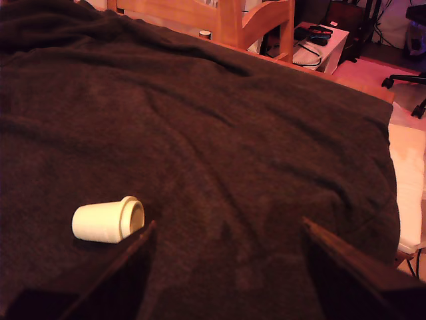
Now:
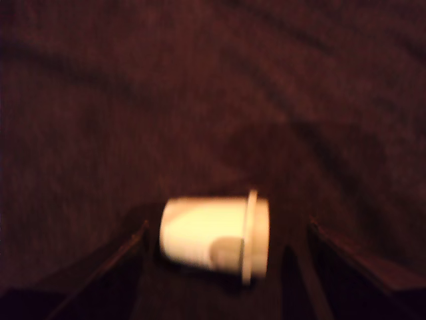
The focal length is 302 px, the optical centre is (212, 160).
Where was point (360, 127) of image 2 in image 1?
[228, 164]
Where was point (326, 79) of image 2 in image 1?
[213, 136]
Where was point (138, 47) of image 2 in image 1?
[87, 122]
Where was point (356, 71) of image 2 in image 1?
[236, 130]
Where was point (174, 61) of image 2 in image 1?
[110, 129]
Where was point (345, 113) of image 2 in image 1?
[220, 156]
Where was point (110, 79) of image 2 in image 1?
[64, 141]
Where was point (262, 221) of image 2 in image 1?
[129, 208]
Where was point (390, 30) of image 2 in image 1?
[267, 103]
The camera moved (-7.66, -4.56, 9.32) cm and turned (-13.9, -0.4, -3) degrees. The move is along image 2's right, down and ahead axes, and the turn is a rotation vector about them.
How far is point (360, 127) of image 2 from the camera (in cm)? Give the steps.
In image 1: (228, 164)
Lens distortion: small
Corrected for the turn = (228, 164) rotated by (13.9, 0.4, 3) degrees = (232, 90)
Disparity in x = 232 - 360 = -128 px
Pixels from centre = 232 - 212 = 20 px
Depth = (focal length · move right - pixels from centre · move ahead) / disparity = (302 · (-7.66) - 20 · 9.32) / (-128) = (-2313.32 - 186.4) / (-128) = -2499.72 / (-128) = 19.5 cm
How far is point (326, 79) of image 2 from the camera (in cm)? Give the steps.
In image 1: (213, 136)
Lens distortion: small
Corrected for the turn = (213, 136) rotated by (13.9, 0.4, 3) degrees = (219, 59)
Disparity in x = 219 - 326 = -107 px
Pixels from centre = 219 - 212 = 7 px
Depth = (focal length · move right - pixels from centre · move ahead) / disparity = (302 · (-7.66) - 7 · 9.32) / (-107) = (-2313.32 - 65.24) / (-107) = -2378.56 / (-107) = 22.2 cm
